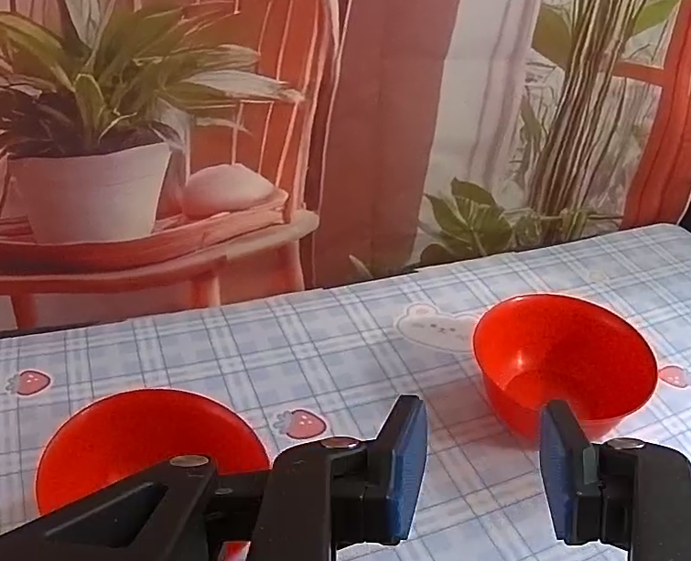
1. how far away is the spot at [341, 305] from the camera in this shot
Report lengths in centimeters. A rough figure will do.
About 48 centimeters.
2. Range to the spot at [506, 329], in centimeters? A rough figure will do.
About 41 centimeters.
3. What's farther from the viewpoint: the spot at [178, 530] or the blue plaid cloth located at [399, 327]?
The blue plaid cloth located at [399, 327].
